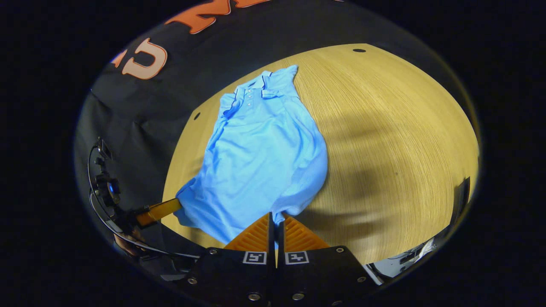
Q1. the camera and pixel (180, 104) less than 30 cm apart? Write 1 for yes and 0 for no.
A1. 0

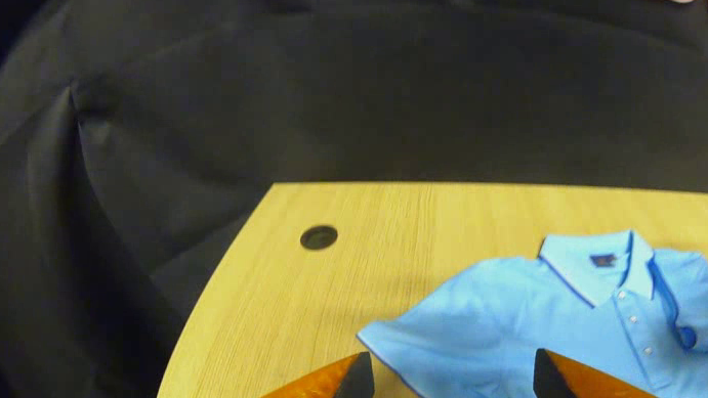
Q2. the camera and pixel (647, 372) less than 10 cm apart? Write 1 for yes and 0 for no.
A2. 0

